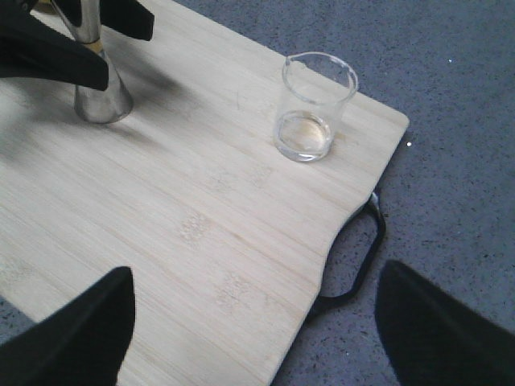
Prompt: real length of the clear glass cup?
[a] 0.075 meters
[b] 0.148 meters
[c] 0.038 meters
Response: [a]

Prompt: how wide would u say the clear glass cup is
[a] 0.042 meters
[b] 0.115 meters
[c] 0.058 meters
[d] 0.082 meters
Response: [a]

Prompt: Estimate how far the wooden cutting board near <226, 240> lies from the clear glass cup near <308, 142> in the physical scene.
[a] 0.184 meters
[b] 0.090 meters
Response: [b]

